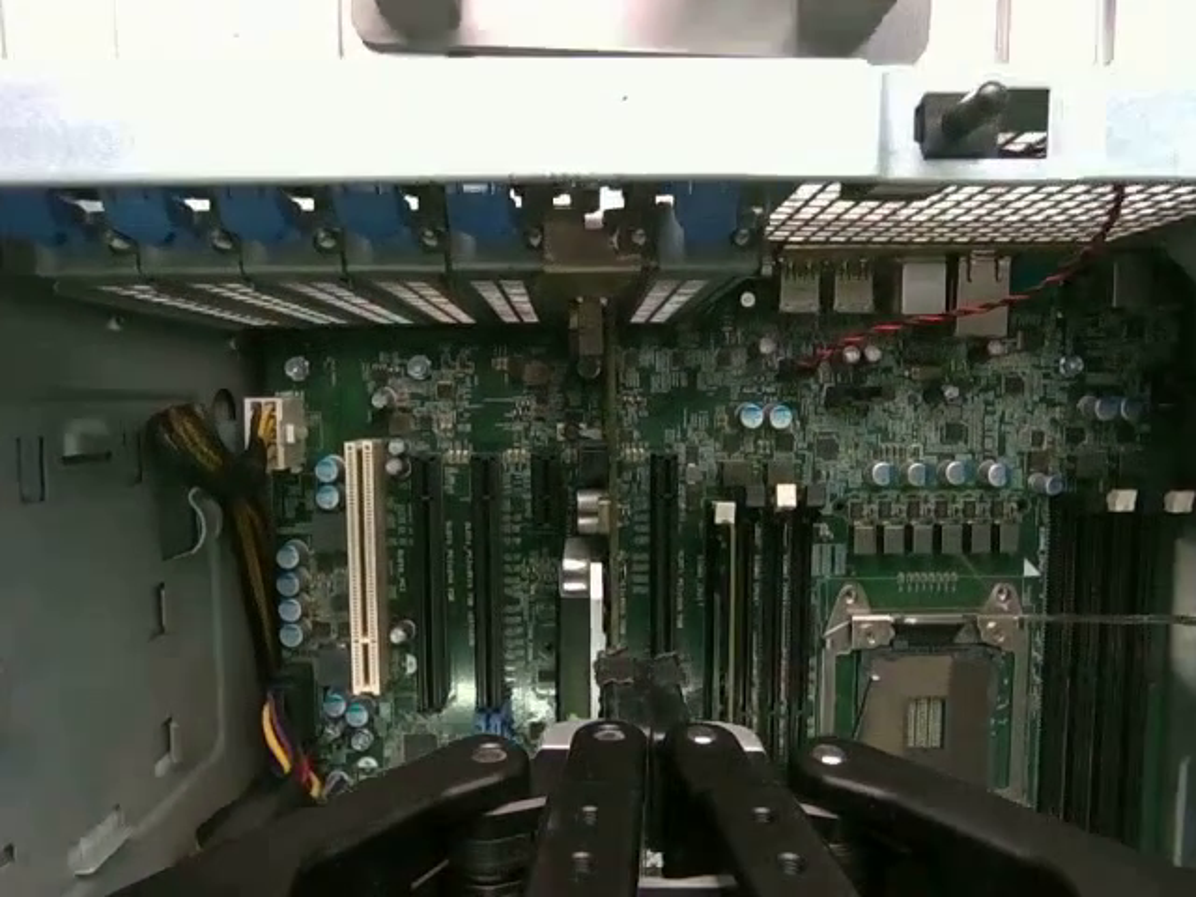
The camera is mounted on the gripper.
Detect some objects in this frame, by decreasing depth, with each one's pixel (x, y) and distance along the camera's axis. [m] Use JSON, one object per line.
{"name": "green motherboard", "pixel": [819, 531], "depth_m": 0.261}
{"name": "red twisted wire", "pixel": [1066, 271], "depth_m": 0.249}
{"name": "black cable bundle", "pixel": [185, 440], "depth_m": 0.185}

